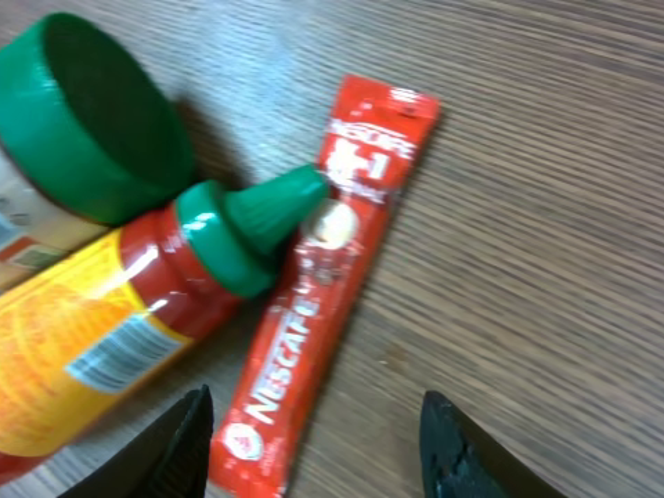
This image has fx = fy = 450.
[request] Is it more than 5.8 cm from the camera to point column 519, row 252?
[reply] yep
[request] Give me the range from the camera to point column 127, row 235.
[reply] Maybe 13.5 cm.
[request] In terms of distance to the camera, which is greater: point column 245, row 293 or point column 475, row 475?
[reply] Point column 245, row 293 is further away.
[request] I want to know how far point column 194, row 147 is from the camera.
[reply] Point column 194, row 147 sits about 17.8 cm away.
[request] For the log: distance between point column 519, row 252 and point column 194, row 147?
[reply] Somewhere around 12.6 cm.
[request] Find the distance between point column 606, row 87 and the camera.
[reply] Approximately 13.7 cm.
